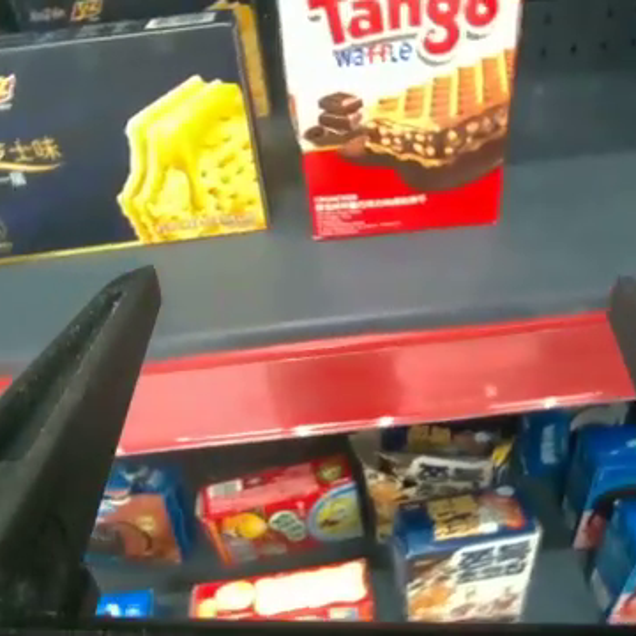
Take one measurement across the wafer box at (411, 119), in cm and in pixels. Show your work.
Actual span ≈ 9.6 cm
Opposite edges: (292, 119), (507, 119)
Span in the image = 507 − 292 = 215 px
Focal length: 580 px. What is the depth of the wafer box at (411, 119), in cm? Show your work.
Depth = focal length × actual span ÷ span in the image = 580 × 9.6 ÷ 215 = 25.9 cm
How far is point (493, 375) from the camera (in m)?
0.250
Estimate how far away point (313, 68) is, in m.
0.242
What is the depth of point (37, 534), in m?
0.075
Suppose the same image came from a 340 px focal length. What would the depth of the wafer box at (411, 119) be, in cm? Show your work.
Depth = focal length × actual span ÷ span in the image = 340 × 9.6 ÷ 215 = 15.2 cm
